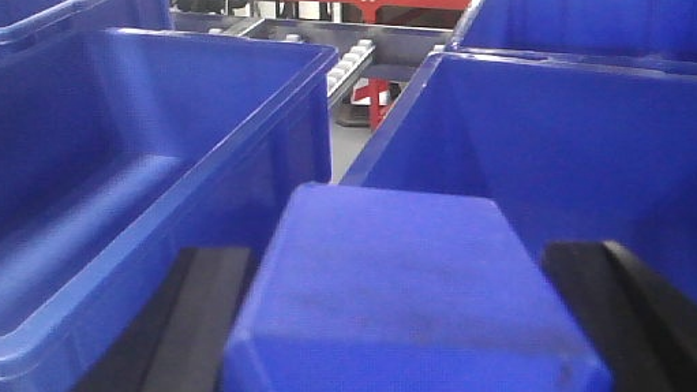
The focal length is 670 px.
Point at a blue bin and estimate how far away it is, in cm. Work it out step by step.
Location: (403, 331)
Endpoints: (236, 321), (573, 321)
Apparent size = 573 - 236 = 337 px
Real size ~ 3.9 cm
Depth = focal length * real size / apparent size = 670 * 3.9 / 337 = 7.8 cm
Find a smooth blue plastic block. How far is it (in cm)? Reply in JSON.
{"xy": [14, 7], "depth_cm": 121.2}
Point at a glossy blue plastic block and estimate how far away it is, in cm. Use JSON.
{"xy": [663, 10], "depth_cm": 116.1}
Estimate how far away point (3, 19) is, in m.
1.22
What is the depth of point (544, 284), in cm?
9.0
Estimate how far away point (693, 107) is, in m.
0.65
